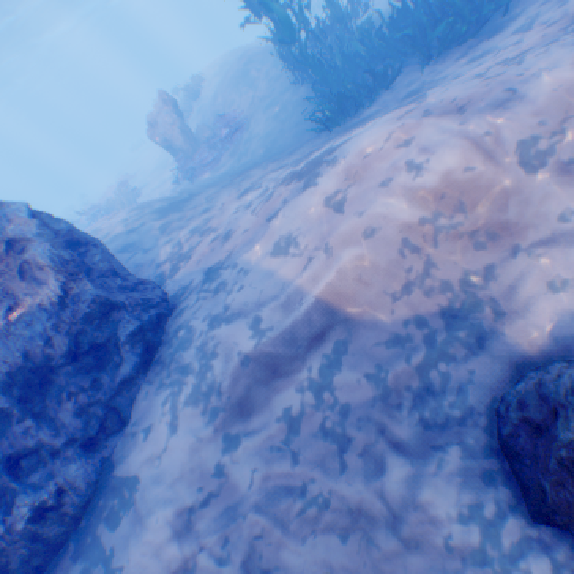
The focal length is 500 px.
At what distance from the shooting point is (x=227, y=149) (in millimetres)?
18078

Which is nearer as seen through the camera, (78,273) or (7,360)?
(7,360)

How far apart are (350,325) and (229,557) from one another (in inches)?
96.9

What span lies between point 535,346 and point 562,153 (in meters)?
2.02

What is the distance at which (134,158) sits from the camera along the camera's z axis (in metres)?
45.1

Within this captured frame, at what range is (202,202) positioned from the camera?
10.6 m

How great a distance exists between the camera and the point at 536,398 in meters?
3.83

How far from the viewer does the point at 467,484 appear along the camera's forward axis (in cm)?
414

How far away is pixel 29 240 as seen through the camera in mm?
6994

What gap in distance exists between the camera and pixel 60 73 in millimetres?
75517

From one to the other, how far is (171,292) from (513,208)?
16.9 ft

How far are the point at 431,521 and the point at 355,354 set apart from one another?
1672 mm

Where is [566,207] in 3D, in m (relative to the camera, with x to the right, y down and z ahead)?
(2.72, -0.77, 4.69)

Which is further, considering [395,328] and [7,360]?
[7,360]

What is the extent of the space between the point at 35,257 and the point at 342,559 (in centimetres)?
520

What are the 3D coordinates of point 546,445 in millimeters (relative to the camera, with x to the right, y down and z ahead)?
(1917, 1167, 3581)

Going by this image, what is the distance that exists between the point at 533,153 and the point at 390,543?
13.1ft

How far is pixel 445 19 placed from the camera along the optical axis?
34.2 feet

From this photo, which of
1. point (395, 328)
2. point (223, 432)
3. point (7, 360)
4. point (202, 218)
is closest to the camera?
point (395, 328)

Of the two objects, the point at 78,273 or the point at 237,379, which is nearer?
the point at 237,379

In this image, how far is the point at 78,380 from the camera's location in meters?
6.53

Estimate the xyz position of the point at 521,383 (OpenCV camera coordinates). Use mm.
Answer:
(1936, 798, 4018)

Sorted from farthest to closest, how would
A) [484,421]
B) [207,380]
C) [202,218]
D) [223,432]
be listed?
[202,218], [207,380], [223,432], [484,421]
